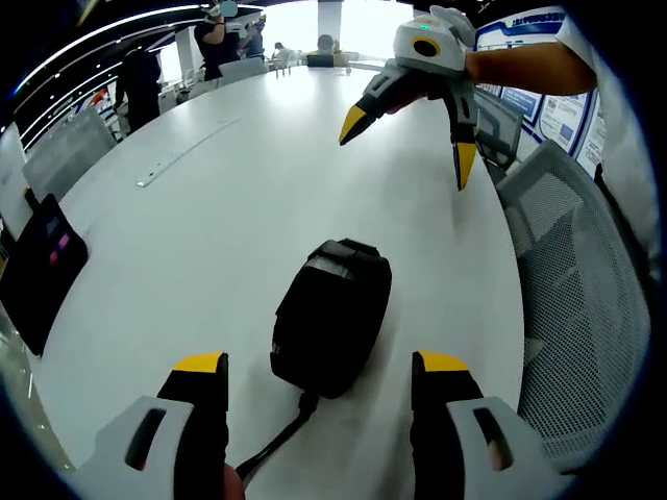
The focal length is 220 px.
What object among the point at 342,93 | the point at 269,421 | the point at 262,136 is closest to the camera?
the point at 269,421

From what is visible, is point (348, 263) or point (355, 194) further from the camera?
point (355, 194)

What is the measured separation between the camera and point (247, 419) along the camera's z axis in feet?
0.395

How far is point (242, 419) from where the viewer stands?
0.120 meters

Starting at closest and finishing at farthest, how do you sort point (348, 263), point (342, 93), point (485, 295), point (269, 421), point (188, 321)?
point (348, 263), point (269, 421), point (188, 321), point (485, 295), point (342, 93)

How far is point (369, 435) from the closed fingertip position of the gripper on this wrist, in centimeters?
7.6

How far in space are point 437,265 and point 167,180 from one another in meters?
0.427

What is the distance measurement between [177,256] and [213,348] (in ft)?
0.379

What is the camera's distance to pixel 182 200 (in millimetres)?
261

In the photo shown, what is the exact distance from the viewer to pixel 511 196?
0.286 m

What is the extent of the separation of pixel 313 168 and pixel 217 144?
0.762 ft

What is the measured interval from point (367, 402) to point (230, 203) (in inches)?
10.20

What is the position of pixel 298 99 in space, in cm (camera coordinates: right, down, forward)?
(-9.0, -47.8, 55.9)

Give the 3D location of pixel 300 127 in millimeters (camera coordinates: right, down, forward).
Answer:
(-56, -261, 401)

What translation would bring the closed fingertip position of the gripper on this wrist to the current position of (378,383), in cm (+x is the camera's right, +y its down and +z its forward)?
(3.5, 4.0, 2.9)

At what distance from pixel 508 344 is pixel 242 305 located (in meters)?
0.268

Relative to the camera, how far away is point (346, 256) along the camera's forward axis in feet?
0.337

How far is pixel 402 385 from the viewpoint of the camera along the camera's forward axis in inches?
5.62

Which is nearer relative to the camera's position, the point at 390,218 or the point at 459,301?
the point at 459,301

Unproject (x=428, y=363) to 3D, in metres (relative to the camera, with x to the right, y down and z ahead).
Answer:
(0.049, 0.053, 0.091)

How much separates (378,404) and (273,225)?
0.659 feet

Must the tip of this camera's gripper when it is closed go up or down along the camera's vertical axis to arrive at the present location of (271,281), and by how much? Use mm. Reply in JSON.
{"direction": "up", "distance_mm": 33}

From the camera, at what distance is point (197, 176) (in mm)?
297

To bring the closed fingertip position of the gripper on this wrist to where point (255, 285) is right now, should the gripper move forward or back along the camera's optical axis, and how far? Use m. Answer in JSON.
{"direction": "forward", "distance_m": 0.077}

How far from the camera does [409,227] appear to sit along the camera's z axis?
239 mm

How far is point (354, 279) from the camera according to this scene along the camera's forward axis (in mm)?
93

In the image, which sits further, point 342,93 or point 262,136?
point 342,93
